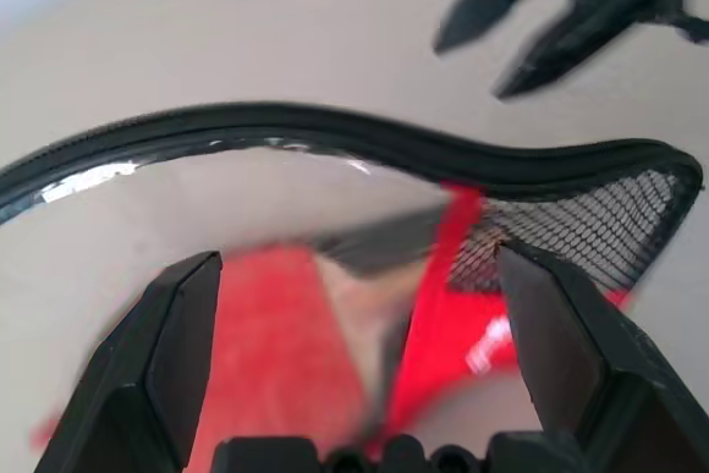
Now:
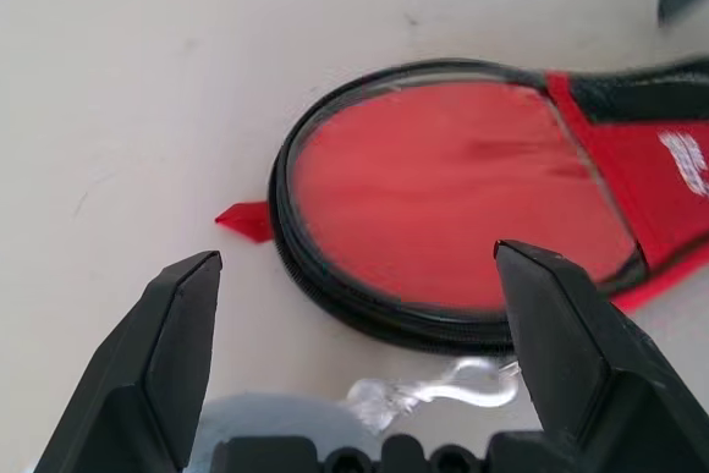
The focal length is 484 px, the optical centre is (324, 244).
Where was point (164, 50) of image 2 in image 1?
[256, 200]
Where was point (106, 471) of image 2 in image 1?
on the gripper
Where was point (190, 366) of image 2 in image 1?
on the gripper
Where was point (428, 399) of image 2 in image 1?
out of view
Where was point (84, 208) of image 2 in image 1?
hidden
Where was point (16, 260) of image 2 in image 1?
hidden
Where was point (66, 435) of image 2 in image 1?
on the gripper
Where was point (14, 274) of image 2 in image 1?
hidden
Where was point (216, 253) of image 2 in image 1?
on the gripper
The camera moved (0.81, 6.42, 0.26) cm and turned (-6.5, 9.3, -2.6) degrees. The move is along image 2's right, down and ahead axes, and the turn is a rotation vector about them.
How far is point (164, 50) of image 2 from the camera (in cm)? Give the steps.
Same point in image 1: (256, 200)
Lens distortion: small
With the camera's turn undone = (256, 200) rotated by (6.5, -9.3, 2.6) degrees = (175, 136)
Disparity in y = 136 - 50 = 86 px
Pixels from centre = 136 - 244 = -108 px
Depth = (focal length * move down - pixels from centre * move ahead) / disparity = (484 * 6.42 - (-108) * 0.26) / 86 = (3107.28 - (-28.08)) / 86 = 3135.36 / 86 = 36.5 cm
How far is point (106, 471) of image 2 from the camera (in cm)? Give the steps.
Same point in image 1: it moves with the camera, so can't triangulate
Depth by eye ~ 7.2 cm
